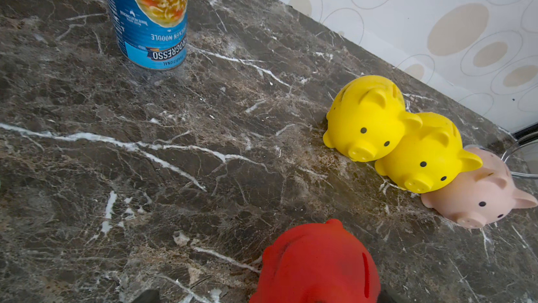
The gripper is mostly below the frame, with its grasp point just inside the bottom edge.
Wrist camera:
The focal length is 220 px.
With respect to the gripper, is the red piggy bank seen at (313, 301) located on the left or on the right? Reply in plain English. I'd say right.
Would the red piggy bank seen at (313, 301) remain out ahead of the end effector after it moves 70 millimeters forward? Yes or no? no
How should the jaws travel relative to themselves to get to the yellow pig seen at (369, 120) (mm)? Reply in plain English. Move the gripper 129 millimeters right, 26 millimeters up and 212 millimeters forward.
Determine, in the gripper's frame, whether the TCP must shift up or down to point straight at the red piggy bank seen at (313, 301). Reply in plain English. In the gripper frame, the vertical direction toward the red piggy bank seen at (313, 301) is down.
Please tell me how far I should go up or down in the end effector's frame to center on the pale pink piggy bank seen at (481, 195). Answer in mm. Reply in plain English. The gripper's vertical error to the pale pink piggy bank seen at (481, 195), expressed in its own frame, is 68 millimeters down.
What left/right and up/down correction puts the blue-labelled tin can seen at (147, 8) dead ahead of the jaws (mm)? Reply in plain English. Translate 121 millimeters left and 133 millimeters up.
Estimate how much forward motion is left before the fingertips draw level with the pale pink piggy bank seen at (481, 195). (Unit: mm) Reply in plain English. 200 millimeters.
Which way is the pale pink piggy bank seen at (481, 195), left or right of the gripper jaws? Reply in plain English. Right, no doubt.
